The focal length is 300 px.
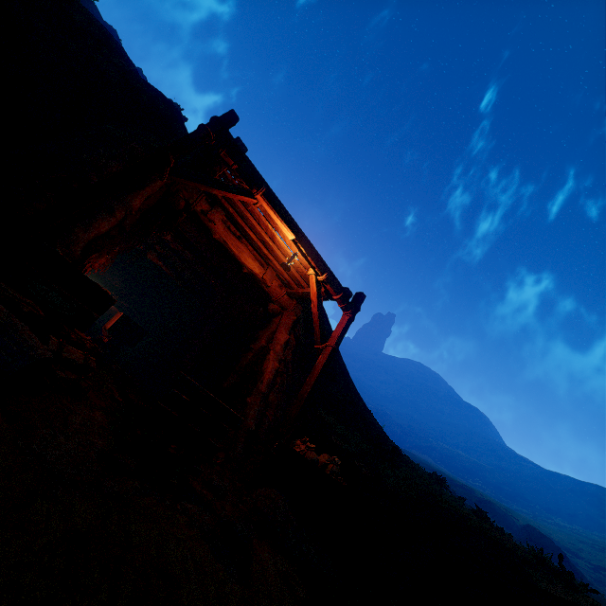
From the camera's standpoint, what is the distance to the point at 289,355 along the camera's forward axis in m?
8.41

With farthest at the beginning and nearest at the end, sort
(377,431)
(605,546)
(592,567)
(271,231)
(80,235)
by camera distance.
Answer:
1. (605,546)
2. (592,567)
3. (377,431)
4. (271,231)
5. (80,235)

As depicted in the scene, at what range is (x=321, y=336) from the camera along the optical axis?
6988 mm

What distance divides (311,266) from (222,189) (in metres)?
2.38

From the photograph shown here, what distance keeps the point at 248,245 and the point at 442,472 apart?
69.3 m

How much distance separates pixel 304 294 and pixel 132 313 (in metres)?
17.0

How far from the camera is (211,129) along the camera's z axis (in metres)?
5.18

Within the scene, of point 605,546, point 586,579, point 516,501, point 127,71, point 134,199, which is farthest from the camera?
point 516,501

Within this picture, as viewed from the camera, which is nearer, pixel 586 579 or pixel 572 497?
pixel 586 579

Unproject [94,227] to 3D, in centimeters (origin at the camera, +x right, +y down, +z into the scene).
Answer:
(-354, -128, 514)

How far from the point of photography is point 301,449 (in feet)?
17.1

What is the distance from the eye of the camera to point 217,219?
24.3 ft

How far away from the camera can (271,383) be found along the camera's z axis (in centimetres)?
732

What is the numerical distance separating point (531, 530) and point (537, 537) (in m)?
0.86

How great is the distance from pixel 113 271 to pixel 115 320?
31.7 ft

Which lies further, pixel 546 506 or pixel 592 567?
pixel 546 506

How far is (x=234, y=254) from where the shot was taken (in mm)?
7930

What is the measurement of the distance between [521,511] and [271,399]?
9045 centimetres

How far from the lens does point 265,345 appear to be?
868 centimetres

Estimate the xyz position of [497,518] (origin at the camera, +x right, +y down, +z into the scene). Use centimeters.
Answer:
(2781, 3079, 4331)

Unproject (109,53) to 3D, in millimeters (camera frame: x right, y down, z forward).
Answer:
(-5442, -7012, 8516)

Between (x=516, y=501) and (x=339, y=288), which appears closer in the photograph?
(x=339, y=288)

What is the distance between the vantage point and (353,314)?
24.0ft
